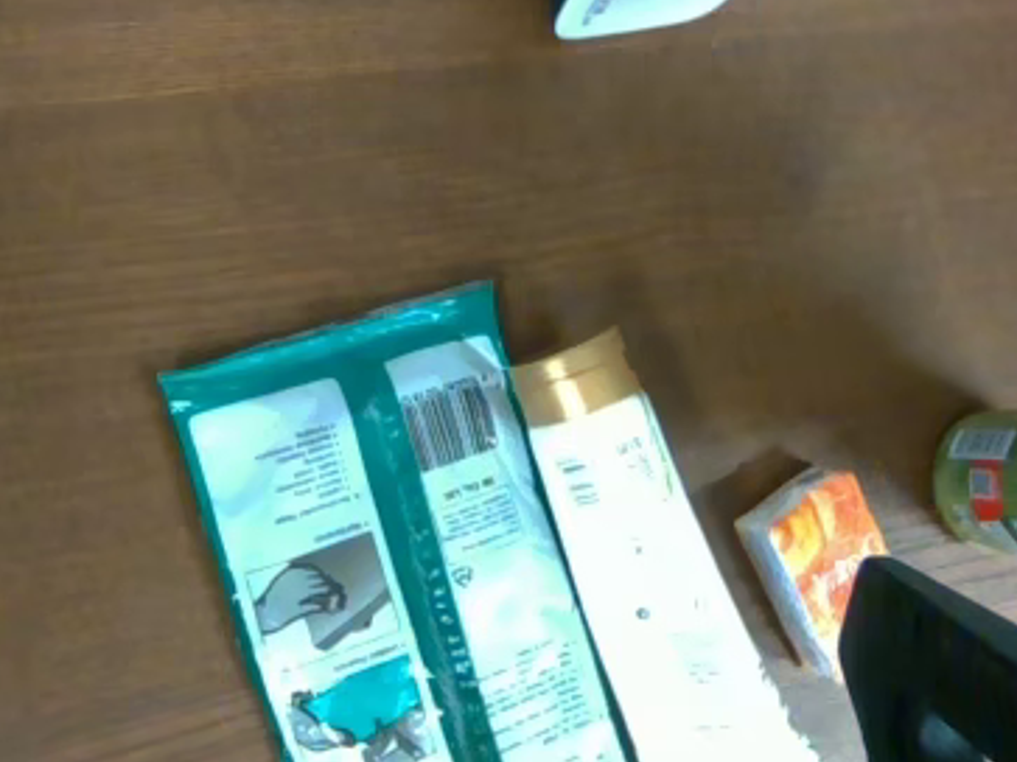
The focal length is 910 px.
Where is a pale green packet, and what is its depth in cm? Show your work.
Position in the image: (413, 640)
Edges: (236, 630), (553, 537)
Apparent span = sqrt((553 - 236)**2 + (630 - 537)**2) = 330 px
Actual span ~ 13.1 cm
Depth = focal length * actual span / apparent span = 910 * 13.1 / 330 = 36.1 cm
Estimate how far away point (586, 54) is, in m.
0.427
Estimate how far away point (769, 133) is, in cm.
44.1
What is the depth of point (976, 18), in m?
0.480
